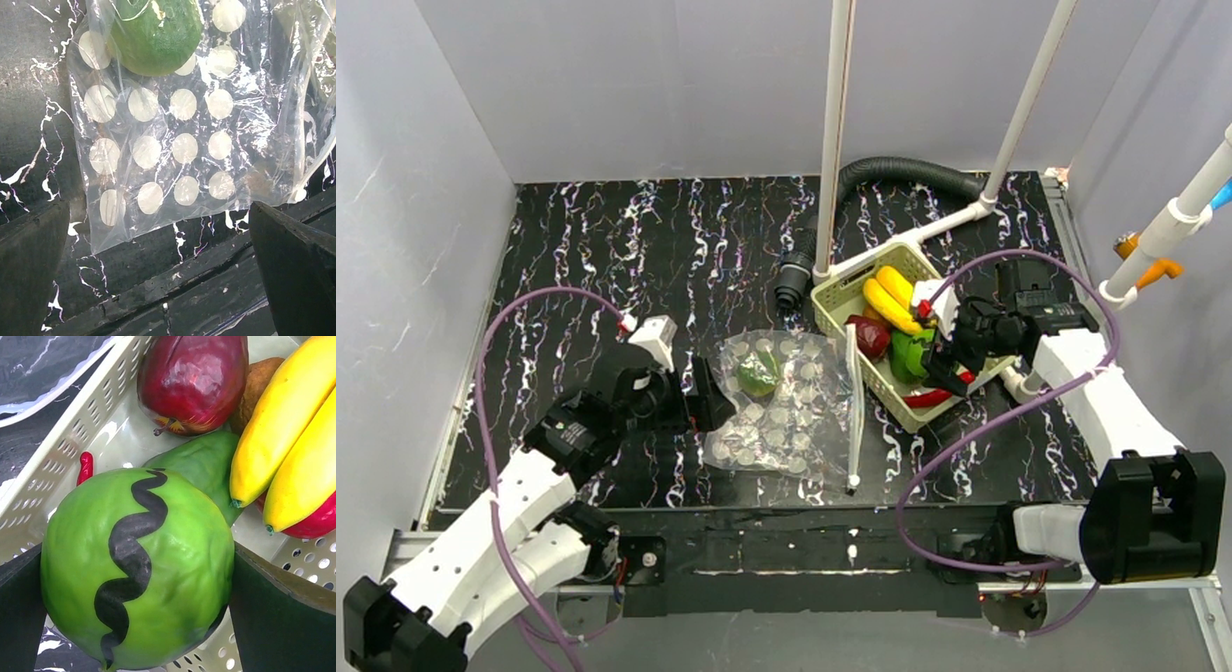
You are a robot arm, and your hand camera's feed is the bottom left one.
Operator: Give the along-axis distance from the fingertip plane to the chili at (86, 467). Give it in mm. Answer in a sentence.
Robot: Counting only the direction the gripper points, the chili at (86, 467) is ahead of the jaw tips by 96 millimeters.
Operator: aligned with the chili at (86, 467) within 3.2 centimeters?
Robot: nope
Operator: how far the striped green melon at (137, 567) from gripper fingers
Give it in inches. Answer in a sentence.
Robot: Right now, the striped green melon at (137, 567) is 2.1 inches from the gripper tips.
